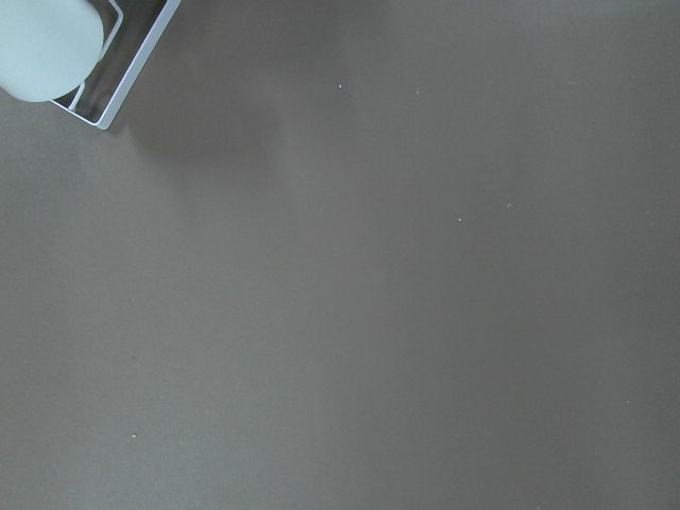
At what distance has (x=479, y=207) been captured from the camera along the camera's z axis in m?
0.38

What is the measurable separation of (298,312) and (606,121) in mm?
276

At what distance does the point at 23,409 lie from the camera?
0.39 m

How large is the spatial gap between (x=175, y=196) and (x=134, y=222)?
1.53 inches

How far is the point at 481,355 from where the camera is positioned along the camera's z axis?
1.251 ft

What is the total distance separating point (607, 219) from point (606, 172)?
0.04m

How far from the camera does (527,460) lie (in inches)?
15.05

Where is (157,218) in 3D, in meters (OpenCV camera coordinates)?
(-0.143, -0.031, 0.386)

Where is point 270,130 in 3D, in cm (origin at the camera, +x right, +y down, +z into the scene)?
(-5.4, -9.9, 38.2)

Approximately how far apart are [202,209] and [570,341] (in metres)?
0.30

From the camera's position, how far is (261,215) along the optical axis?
38.4 centimetres

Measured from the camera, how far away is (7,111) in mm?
387

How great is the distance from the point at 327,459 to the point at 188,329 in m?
0.15

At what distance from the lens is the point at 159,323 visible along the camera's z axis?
38.8cm

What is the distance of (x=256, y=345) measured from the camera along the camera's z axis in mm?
386

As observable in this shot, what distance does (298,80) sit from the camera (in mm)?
380

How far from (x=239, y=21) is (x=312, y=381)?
0.28 meters

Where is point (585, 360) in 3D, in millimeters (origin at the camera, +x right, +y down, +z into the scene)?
(188, 79, 379)
